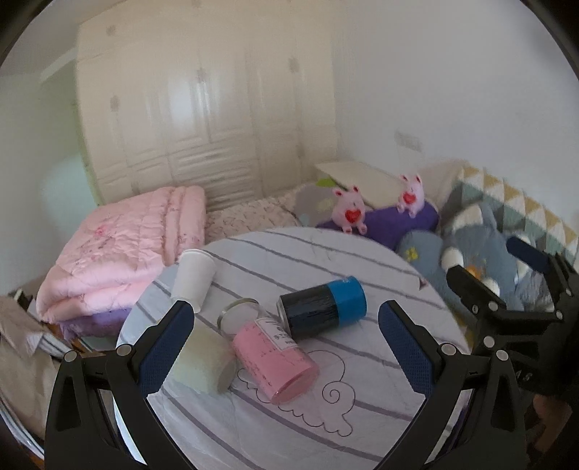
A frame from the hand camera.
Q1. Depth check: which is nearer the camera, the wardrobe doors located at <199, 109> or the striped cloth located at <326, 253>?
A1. striped cloth

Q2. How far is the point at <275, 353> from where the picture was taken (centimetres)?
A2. 20.7

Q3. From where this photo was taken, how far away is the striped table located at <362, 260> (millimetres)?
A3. 399

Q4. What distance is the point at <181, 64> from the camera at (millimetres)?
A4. 1248

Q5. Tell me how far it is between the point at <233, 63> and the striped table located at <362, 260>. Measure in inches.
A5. 73.0

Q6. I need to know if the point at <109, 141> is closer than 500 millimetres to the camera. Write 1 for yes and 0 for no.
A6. 0

